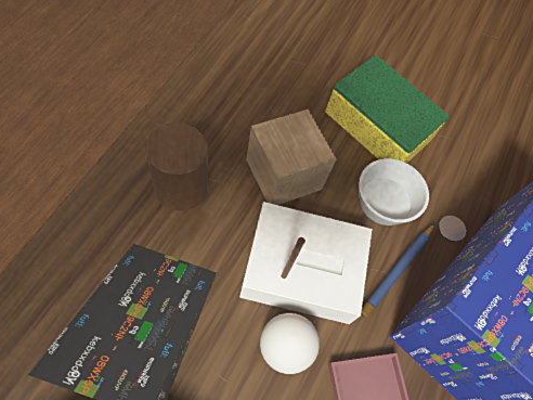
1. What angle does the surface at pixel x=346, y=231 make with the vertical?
About 90 deg
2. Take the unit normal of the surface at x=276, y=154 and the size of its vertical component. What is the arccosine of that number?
About 0 deg
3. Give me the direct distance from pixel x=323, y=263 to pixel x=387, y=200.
About 10 cm
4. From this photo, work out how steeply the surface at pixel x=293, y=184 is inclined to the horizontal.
About 90 deg
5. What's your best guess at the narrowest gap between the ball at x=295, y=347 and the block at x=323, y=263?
About 1 cm
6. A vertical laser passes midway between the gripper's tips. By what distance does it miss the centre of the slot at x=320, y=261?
About 13 cm
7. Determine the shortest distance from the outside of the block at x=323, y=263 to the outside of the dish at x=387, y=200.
About 2 cm
